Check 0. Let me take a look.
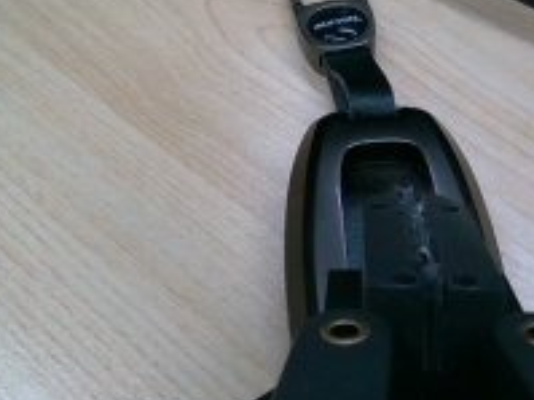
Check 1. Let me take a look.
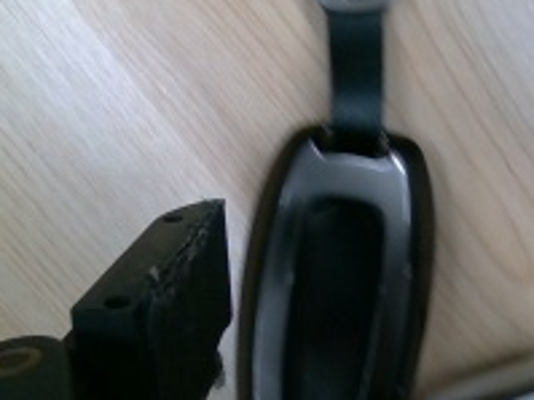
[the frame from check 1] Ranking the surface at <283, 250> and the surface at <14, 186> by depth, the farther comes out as the surface at <14, 186>.
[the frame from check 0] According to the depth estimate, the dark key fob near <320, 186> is 0.100 m from the camera.
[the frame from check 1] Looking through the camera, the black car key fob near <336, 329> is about 0.121 m away.
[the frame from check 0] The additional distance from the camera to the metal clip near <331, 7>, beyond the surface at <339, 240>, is 0.062 m.
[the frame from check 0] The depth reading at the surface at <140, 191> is 0.140 m.
